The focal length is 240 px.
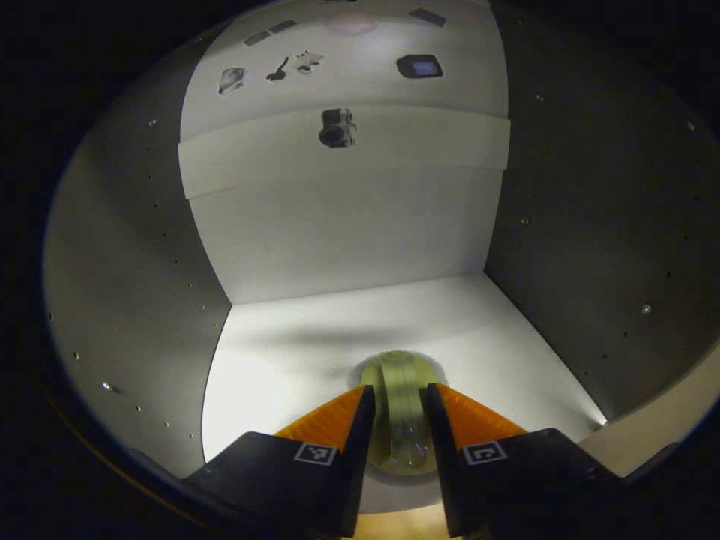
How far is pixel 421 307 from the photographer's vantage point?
265 millimetres

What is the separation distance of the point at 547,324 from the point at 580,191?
0.503 ft

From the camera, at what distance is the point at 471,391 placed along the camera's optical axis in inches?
6.36

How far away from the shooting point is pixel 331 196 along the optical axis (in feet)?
0.766

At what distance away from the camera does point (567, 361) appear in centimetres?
14.9

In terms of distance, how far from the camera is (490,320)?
0.750 ft

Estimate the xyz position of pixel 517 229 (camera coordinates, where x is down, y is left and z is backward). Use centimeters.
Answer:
(-5.3, -17.4, -22.2)

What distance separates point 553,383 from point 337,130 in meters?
0.340

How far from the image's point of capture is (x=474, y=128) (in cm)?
19.7

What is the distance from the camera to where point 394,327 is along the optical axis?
0.795 ft

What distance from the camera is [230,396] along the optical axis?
17.7 centimetres

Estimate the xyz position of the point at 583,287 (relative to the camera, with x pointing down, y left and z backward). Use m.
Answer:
(0.016, -0.185, -0.135)

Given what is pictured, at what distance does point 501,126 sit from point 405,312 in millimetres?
274

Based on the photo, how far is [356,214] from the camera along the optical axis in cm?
24.8

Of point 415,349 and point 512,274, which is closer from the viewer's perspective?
point 415,349

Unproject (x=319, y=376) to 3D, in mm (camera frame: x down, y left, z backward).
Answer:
(109, 41, -198)

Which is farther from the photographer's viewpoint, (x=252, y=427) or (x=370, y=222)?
(x=370, y=222)

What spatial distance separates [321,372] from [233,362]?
10.2 cm

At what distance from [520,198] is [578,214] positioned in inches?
3.28

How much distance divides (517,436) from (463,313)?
20.1 cm

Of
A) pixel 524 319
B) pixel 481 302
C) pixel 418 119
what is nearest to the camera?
pixel 418 119

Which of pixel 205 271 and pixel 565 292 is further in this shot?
pixel 205 271

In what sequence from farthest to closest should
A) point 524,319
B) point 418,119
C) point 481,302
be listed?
point 481,302 → point 524,319 → point 418,119
